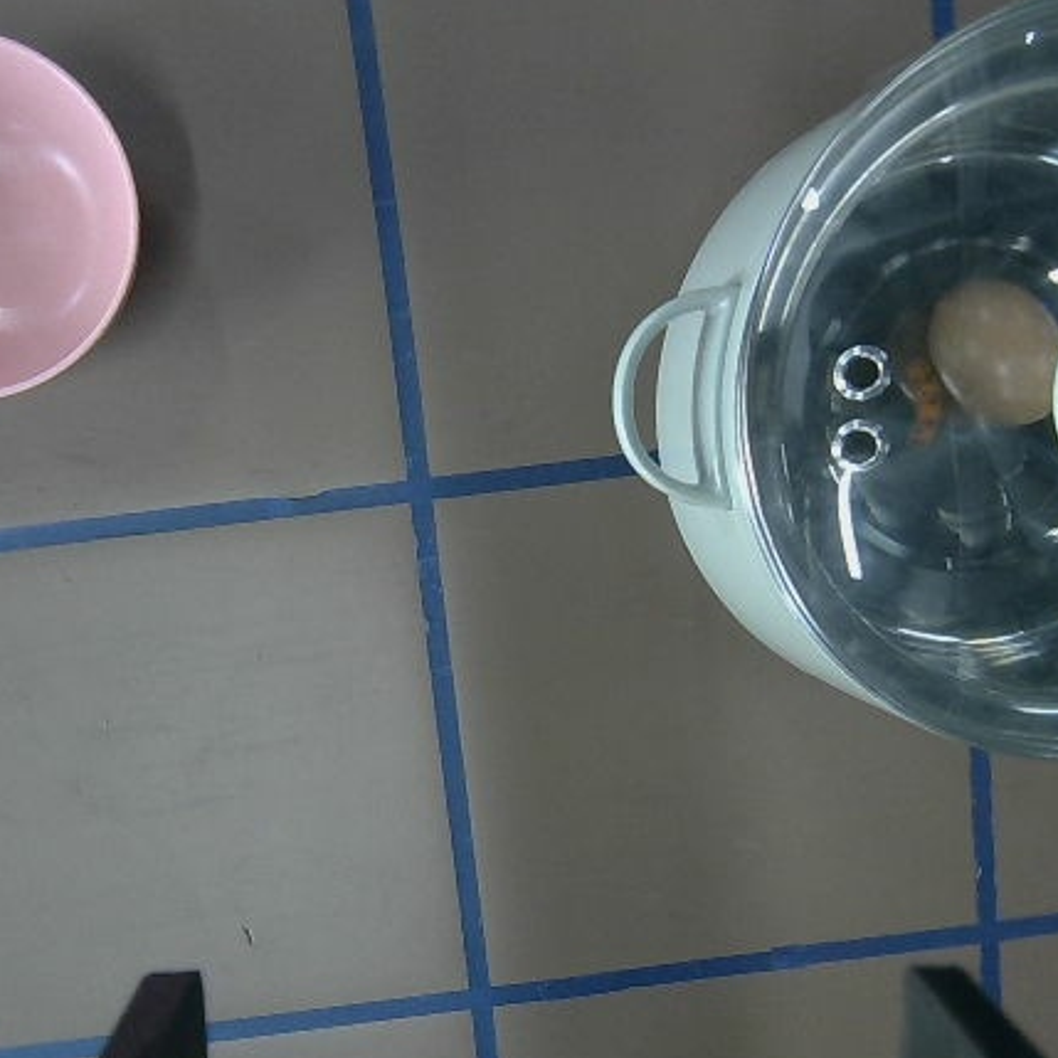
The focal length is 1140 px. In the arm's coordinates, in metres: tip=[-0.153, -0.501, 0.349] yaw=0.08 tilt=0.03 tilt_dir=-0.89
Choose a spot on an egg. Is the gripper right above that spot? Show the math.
Egg: pixel (997, 341)
Going straight down, the gripper lands at: (472, 613)
Error right in the image ≈ 0.192 m
Error up in the image ≈ 0.109 m
Image right, in the arm's axes = (cos(yaw), sin(yaw)) = (cos(0.08), sin(0.08)) = (0.997, 0.080)
Image up, in the arm's axes = (-sin(yaw), cos(yaw)) = (-0.080, 0.997)
Move = error right · image right + error up · image up = 0.192 · (0.997, 0.080) + 0.109 · (-0.080, 0.997) = (0.183, 0.124) m
Goal = tip + move = (-0.153, -0.501) + (0.183, 0.124) = (0.030, -0.377) m
Distance to move = √(0.183² + 0.124²) = 0.221 m
Lined up (within 0.02 m)? 0.221 ≥ 0.02, so no
